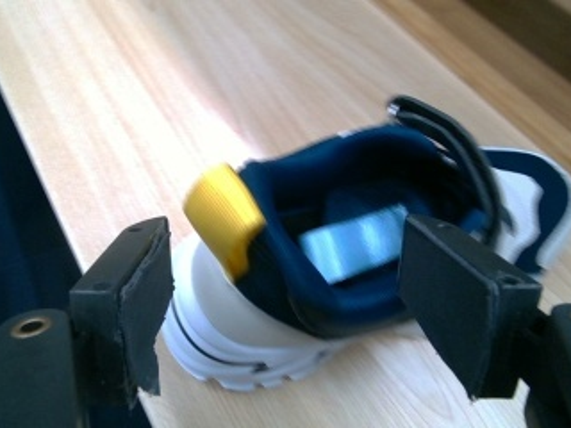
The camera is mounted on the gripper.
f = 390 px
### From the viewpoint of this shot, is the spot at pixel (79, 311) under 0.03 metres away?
No.

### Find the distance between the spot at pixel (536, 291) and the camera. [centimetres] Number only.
6.8

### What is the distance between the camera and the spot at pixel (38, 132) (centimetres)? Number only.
23.0

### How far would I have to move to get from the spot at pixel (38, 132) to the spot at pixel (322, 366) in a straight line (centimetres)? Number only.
21.7

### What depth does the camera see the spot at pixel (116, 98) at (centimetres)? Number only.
25.3

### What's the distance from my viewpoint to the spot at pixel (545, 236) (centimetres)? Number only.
24.3

